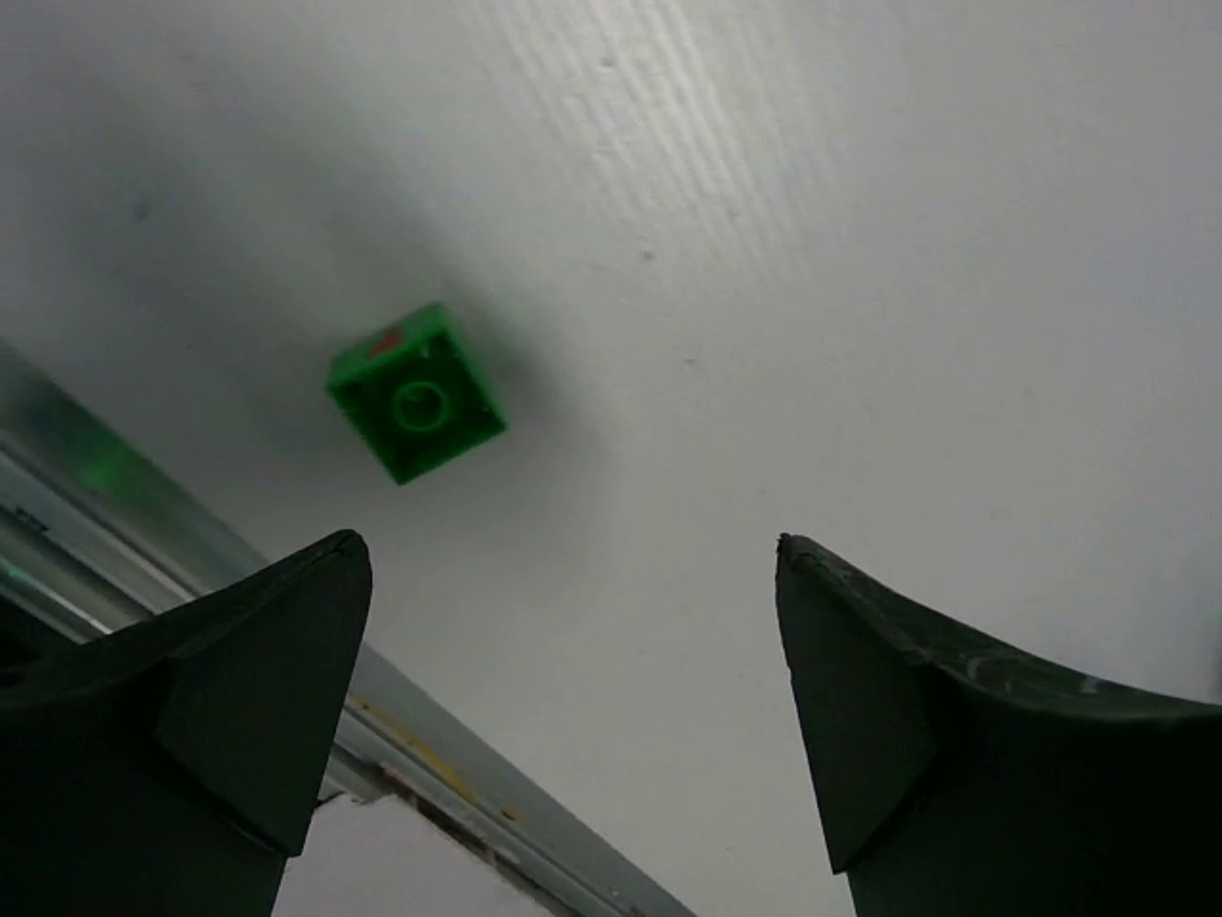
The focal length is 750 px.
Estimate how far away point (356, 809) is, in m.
0.27
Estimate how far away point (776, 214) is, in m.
0.20
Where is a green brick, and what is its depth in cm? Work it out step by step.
Location: (409, 386)
Endpoints: (376, 333), (448, 459)
Apparent span = sqrt((448 - 376)^2 + (459 - 333)^2) = 145 px
True span ≈ 3.6 cm
Depth = focal length * true span / apparent span = 750 * 3.6 / 145 = 18.6 cm
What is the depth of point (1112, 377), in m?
0.26
